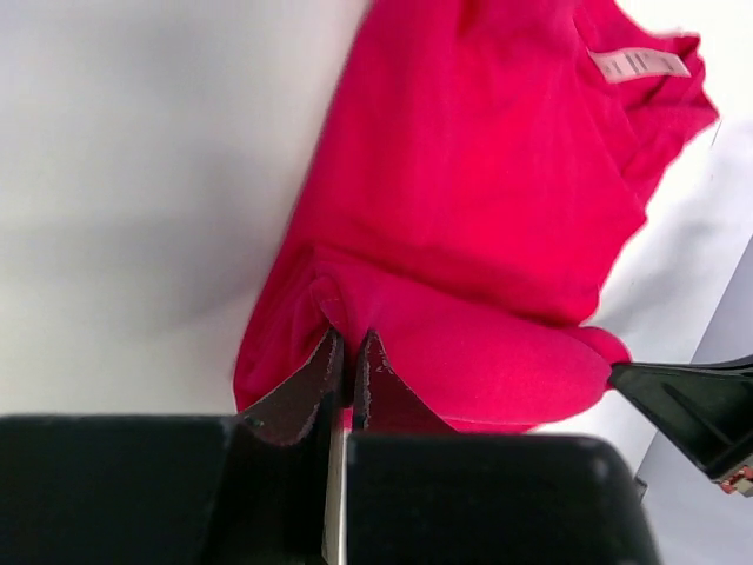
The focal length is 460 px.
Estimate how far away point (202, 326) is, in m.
0.16
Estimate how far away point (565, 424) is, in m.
0.41
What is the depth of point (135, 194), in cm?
13.0
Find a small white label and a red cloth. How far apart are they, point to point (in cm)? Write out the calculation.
Small white label: pixel (620, 65), depth ≈ 24.5 cm
Red cloth: pixel (485, 175), depth ≈ 21.3 cm
Offset in the image plane ≈ 10.6 cm
Depth offset = 24.5 - 21.3 = 3.2 cm
Straight-line distance = √(offset in the image plane² + depth offset²) = √(10.6² + 3.2²) = 11.1 cm
